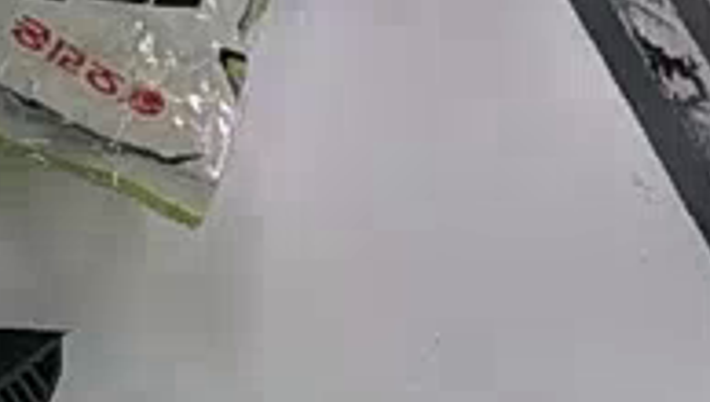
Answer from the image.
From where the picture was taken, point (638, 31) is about 236.3 cm away.
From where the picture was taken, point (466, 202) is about 34.1 cm away.
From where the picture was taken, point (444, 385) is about 28.7 cm away.
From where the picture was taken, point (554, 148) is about 39.7 cm away.
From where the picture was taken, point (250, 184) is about 28.0 cm away.
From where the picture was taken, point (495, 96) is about 39.0 cm away.
